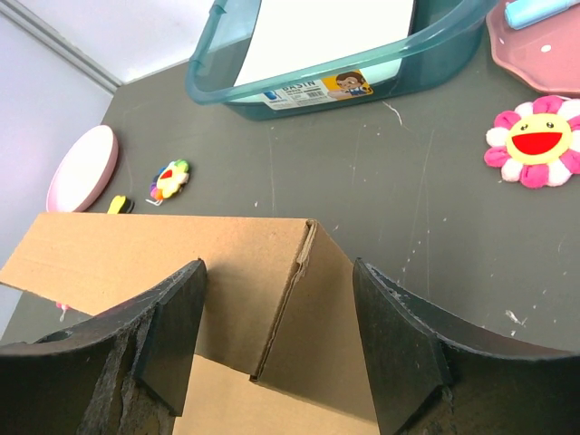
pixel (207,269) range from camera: 5.9 inches
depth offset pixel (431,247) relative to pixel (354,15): -4.3 inches
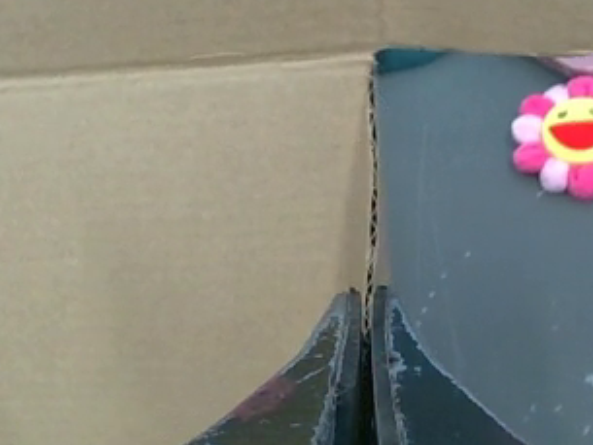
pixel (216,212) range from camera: 7.2 inches
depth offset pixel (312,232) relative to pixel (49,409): -1.1 inches
